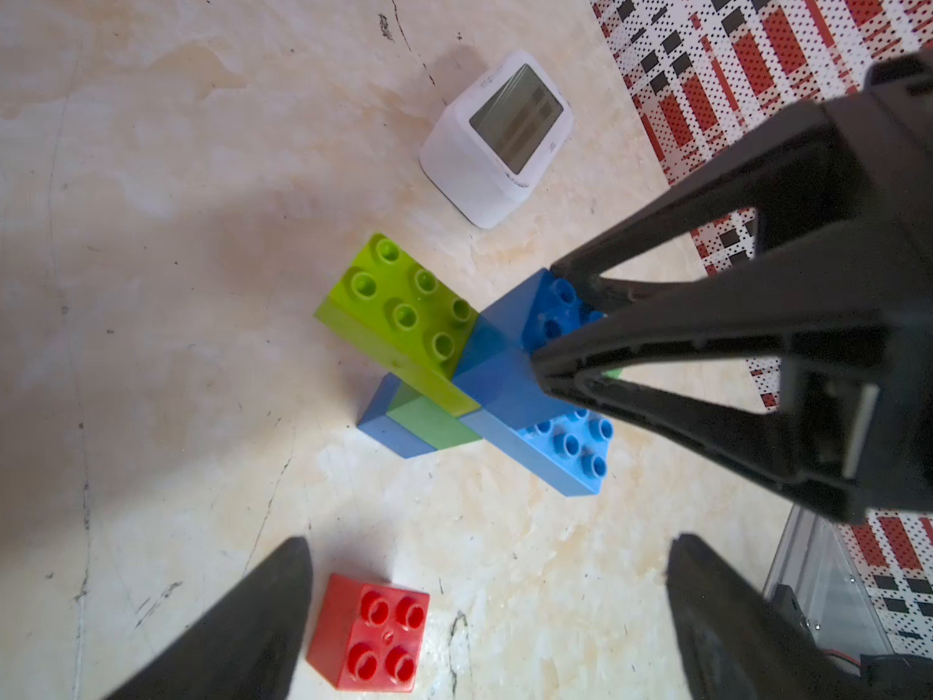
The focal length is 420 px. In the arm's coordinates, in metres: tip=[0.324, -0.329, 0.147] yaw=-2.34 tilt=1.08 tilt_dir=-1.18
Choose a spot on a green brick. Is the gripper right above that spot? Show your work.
Green brick: pixel (389, 308)
Spot straight below the gripper: (313, 555)
Gap right in the picture ≈ -0.017 m, after correcting for the viewing angle (in raw pixels, the point is right of the landing spot)
Gap up in the picture ≈ 0.068 m
Picture right, in the arm's axes = (cos(yaw), sin(yaw)) = (cos(-2.34), sin(-2.34)) = (-0.696, -0.718)
Picture up, in the arm's axes = (-sin(yaw), cos(yaw)) = (0.718, -0.696)
Move = gap right × picture right + gap up × picture up = -0.017 × (-0.696, -0.718) + 0.068 × (0.718, -0.696) = (0.061, -0.035) m
Goal = tip + move = (0.324, -0.329) + (0.061, -0.035) = (0.385, -0.364) m
Length of the move = √(0.061² + (-0.035)²) = 0.070 m
Lined up (within 0.02 m)? 0.070 ≥ 0.02, so no
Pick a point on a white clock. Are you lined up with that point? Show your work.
White clock: pixel (502, 131)
Spot straight below the gripper: (313, 555)
Gap right in the picture ≈ 0.065 m
Gap up in the picture ≈ 0.242 m
Picture right, in the arm's axes = (cos(yaw), sin(yaw)) = (cos(-2.34), sin(-2.34)) = (-0.696, -0.718)
Picture up, in the arm's axes = (-sin(yaw), cos(yaw)) = (0.718, -0.696)
Move = gap right × picture right + gap up × picture up = 0.065 × (-0.696, -0.718) + 0.242 × (0.718, -0.696) = (0.129, -0.215) m
Goal = tip + move = (0.324, -0.329) + (0.129, -0.215) = (0.453, -0.544) m
Length of the move = √(0.129² + (-0.215)²) = 0.251 m
Lined up (within 0.02 m)? 0.251 ≥ 0.02, so no
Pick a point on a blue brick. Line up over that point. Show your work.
Blue brick: pixel (560, 448)
Spot straight below the gripper: (313, 555)
Gap right in the picture ≈ 0.051 m
Gap up in the picture ≈ 0.032 m
Picture right, in the arm's axes = (cos(yaw), sin(yaw)) = (cos(-2.34), sin(-2.34)) = (-0.696, -0.718)
Picture up, in the arm's axes = (-sin(yaw), cos(yaw)) = (0.718, -0.696)
Move = gap right × picture right + gap up × picture up = 0.051 × (-0.696, -0.718) + 0.032 × (0.718, -0.696) = (-0.013, -0.059) m
Goal = tip + move = (0.324, -0.329) + (-0.013, -0.059) = (0.311, -0.388) m
Length of the move = √((-0.013)² + (-0.059)²) = 0.060 m
Already lined up (within 0.02 m)? 0.060 ≥ 0.02, so no
